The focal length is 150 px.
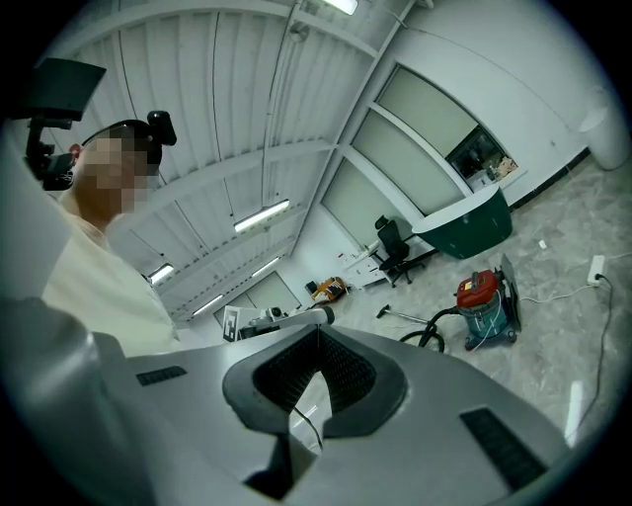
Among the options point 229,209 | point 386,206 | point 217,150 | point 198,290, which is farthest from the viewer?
point 198,290

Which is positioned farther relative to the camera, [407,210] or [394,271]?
[394,271]

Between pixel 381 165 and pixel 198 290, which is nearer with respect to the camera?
pixel 381 165

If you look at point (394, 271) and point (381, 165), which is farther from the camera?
point (394, 271)

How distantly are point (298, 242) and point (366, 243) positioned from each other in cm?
278.2

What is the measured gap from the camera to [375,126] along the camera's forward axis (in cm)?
197.6

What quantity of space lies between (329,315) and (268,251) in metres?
5.122

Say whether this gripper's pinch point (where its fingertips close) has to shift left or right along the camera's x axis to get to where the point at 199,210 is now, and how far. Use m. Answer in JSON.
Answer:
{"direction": "left", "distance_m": 1.750}

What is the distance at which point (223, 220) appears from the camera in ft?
8.029

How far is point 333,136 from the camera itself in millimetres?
2335

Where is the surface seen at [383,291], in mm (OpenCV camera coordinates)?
(1324, 734, 2756)

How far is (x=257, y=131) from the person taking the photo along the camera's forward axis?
1.522 meters

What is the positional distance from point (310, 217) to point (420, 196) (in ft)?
10.021

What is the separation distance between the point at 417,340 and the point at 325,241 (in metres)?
3.726

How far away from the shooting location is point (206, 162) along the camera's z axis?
55.21 inches

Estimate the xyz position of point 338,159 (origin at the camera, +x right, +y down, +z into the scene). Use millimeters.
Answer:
(453, -1956, 2788)

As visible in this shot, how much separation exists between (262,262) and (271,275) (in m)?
0.627

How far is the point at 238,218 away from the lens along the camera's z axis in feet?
8.894

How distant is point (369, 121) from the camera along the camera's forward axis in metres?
1.972

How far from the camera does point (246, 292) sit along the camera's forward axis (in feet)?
16.213

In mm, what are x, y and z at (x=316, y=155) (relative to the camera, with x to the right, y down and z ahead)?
(2, -1975, 2693)

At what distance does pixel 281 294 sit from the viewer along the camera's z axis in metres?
5.115

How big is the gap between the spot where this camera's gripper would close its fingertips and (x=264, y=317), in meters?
0.151

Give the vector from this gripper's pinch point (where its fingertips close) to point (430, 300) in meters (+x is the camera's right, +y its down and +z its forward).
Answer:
(1.323, 0.493, 1.340)

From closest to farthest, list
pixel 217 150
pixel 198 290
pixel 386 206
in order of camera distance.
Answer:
pixel 217 150 → pixel 386 206 → pixel 198 290

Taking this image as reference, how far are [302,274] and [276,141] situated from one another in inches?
191.59

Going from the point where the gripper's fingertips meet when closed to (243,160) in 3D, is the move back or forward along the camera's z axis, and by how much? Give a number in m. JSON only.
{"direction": "forward", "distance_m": 1.522}
